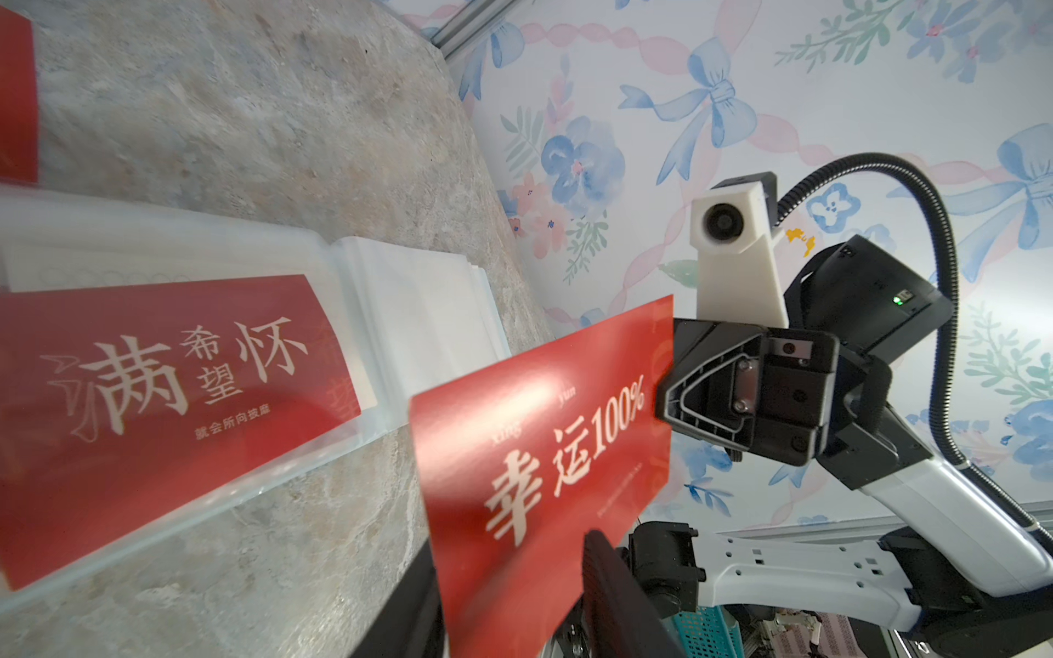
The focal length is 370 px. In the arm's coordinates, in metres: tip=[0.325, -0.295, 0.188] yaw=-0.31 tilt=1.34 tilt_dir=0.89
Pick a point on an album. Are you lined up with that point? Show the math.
Album: at (399, 296)
Spot straight below the gripper: (519, 543)
Offset right in the image ≈ 0.047 m (measured parallel to the ground, though from here the point appears left of the landing spot)
Offset up in the image ≈ 0.201 m
Image right, in the arm's axes = (cos(yaw), sin(yaw)) = (cos(-0.31), sin(-0.31)) = (0.952, -0.305)
Image up, in the arm's axes = (-sin(yaw), cos(yaw)) = (0.305, 0.952)
Move = offset right · image right + offset up · image up = 0.047 · (0.952, -0.305) + 0.201 · (0.305, 0.952) = (0.106, 0.177) m
Target = tip + move = (0.325, -0.295) + (0.106, 0.177) = (0.431, -0.118) m
Distance to move = √(0.106² + 0.177²) = 0.206 m
Lined up (within 0.02 m)? 0.206 ≥ 0.02, so no
